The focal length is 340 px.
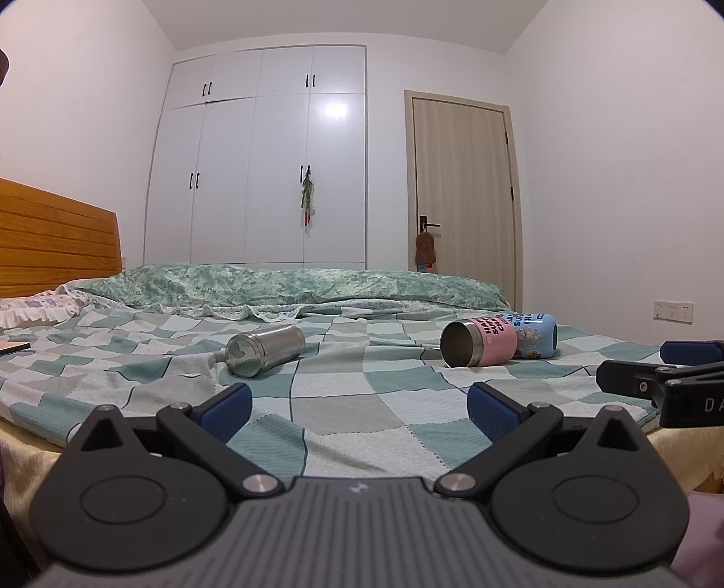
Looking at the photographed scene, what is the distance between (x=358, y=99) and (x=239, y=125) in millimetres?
939

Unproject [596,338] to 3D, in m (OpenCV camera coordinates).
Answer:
(0.488, 0.075, 0.577)

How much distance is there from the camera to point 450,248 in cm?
239.3

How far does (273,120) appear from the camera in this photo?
88.21 inches

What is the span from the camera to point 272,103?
223.1cm

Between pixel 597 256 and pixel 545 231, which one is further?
pixel 545 231

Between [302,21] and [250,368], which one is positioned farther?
[302,21]

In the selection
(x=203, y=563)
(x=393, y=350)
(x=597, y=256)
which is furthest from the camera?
(x=597, y=256)

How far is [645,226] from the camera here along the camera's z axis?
1198mm

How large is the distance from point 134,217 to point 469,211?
2.51 meters

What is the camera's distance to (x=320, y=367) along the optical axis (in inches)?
20.06

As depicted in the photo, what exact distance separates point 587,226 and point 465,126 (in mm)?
1277

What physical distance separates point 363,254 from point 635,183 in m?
1.80

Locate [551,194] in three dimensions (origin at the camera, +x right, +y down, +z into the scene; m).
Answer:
(1.345, -0.760, 2.028)

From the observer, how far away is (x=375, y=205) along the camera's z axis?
7.659 feet

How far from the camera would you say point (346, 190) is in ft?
7.58

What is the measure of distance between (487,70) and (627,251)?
6.757 ft

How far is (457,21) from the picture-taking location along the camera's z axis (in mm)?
2001

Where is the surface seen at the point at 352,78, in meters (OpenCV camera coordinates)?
(-0.065, -1.779, 2.265)

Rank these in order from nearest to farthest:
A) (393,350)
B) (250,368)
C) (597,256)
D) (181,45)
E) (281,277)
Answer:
(250,368) < (393,350) < (281,277) < (597,256) < (181,45)

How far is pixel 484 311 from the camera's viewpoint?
3.721 ft

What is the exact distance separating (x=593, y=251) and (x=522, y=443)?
208.5 cm
